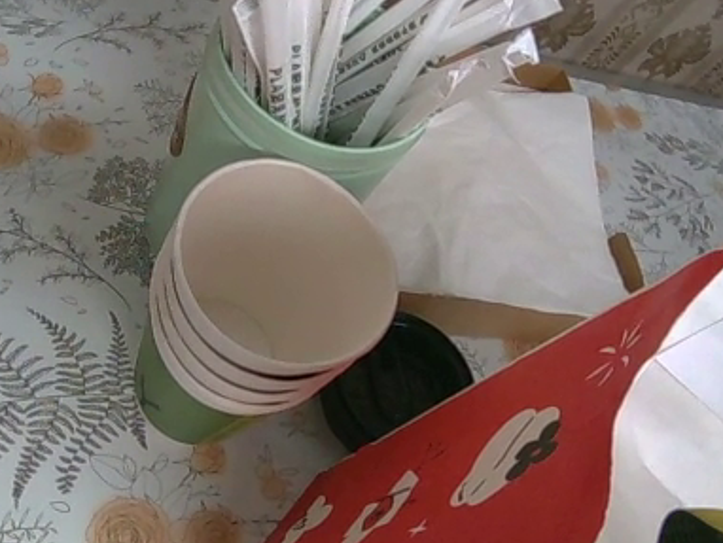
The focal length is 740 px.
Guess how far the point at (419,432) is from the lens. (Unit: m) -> 0.287
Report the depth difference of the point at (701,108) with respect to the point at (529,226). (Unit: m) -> 0.263
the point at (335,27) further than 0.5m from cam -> no
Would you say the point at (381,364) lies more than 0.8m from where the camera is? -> no
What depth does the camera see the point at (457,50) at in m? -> 0.336
